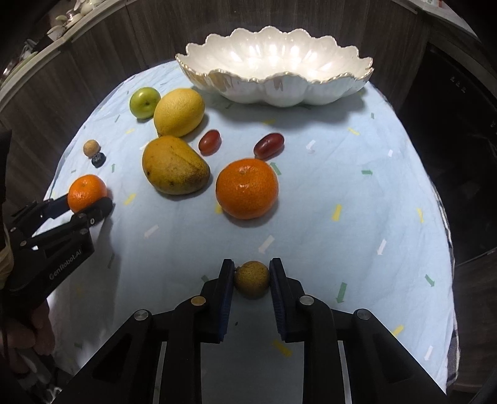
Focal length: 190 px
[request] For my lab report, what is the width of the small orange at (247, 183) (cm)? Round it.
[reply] 4 cm, roughly.
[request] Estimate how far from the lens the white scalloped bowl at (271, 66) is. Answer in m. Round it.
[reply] 0.27 m or so.
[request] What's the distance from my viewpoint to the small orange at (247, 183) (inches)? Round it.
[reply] Looks like 5 in.
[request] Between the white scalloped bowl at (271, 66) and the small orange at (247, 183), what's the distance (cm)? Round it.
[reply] About 28 cm, straight-line.
